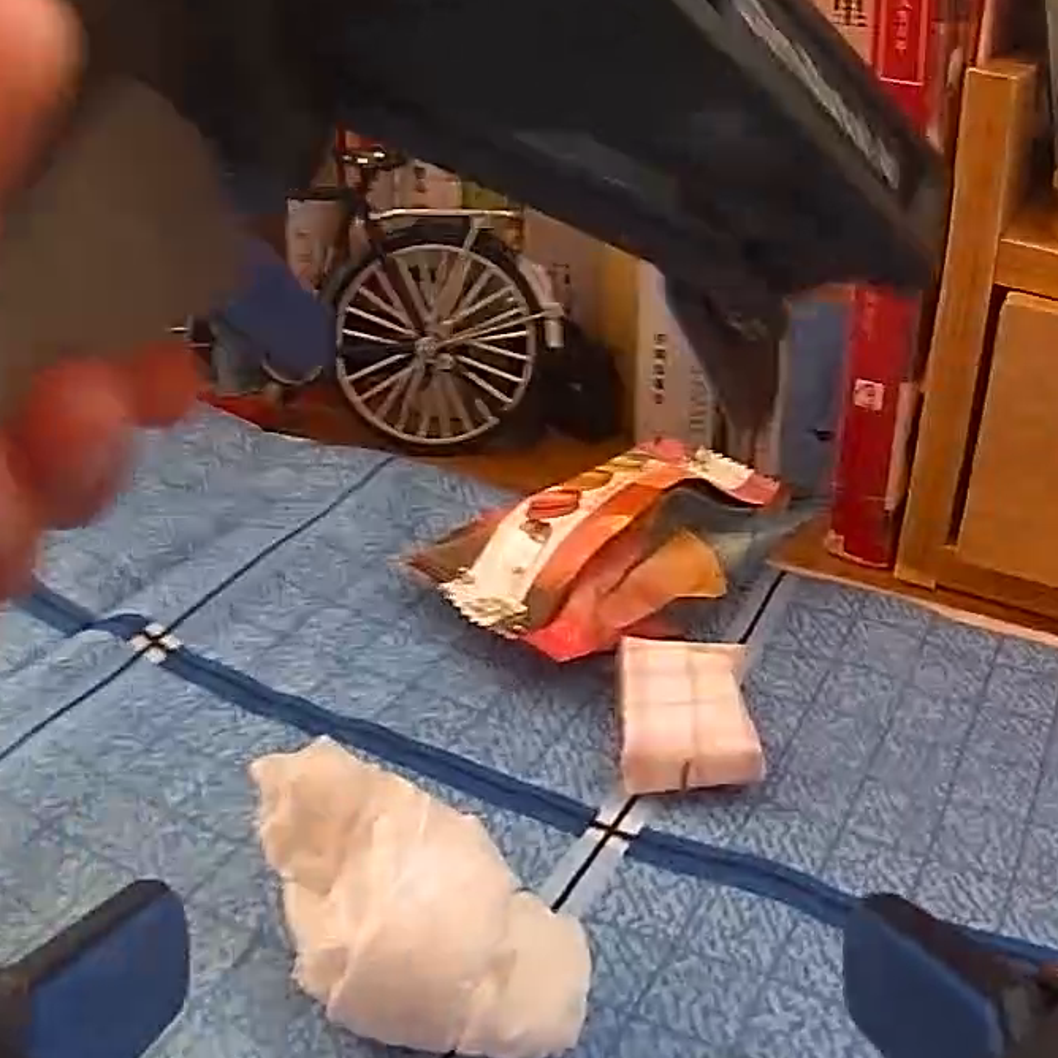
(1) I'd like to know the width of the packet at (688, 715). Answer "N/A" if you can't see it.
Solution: 2.6 cm
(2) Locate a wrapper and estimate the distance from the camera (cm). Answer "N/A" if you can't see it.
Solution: (602, 547), 25.2 cm
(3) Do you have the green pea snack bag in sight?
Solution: No
